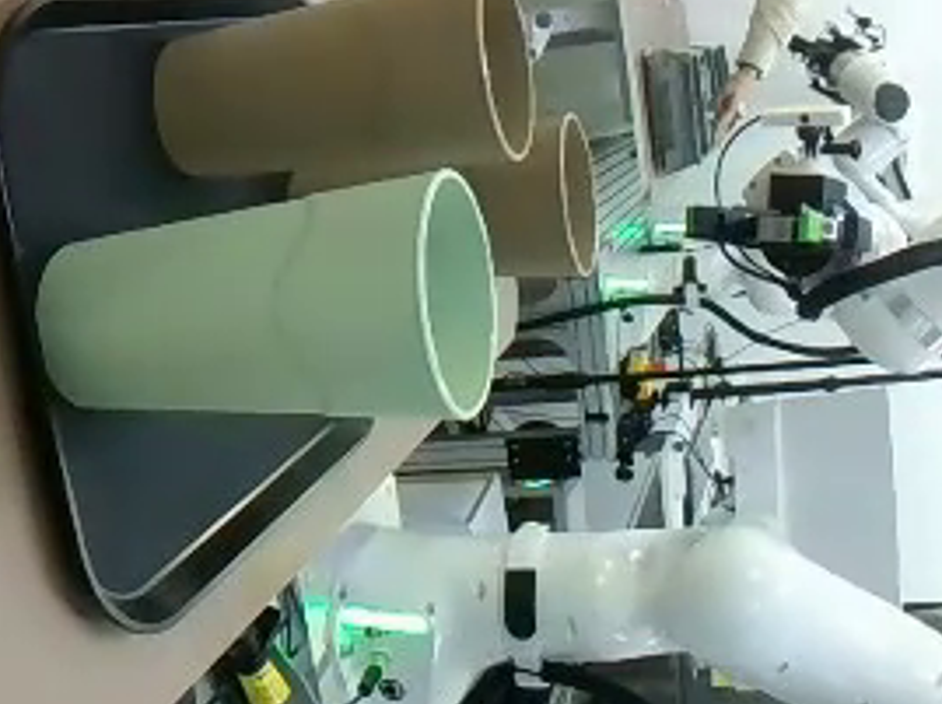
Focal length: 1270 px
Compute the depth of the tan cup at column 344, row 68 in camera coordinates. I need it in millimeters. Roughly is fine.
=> Close to 515mm.
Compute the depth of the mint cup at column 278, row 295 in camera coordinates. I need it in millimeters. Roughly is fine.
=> Close to 420mm.
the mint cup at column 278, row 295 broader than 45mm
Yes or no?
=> Yes.
